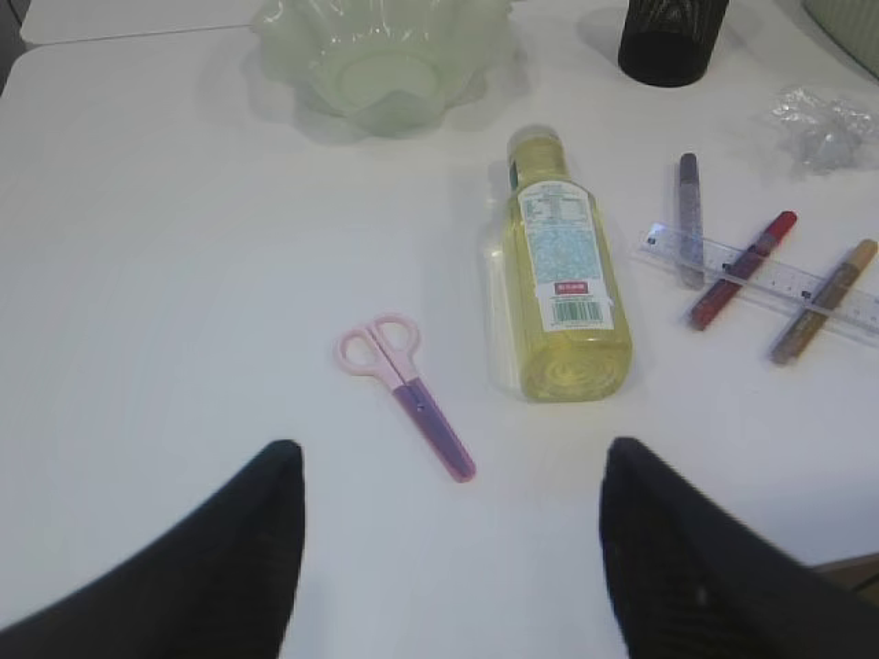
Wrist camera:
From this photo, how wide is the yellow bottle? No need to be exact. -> ~0.06 m
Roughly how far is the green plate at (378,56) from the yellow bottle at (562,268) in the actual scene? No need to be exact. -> ~0.35 m
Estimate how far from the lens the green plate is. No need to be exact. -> ~0.63 m
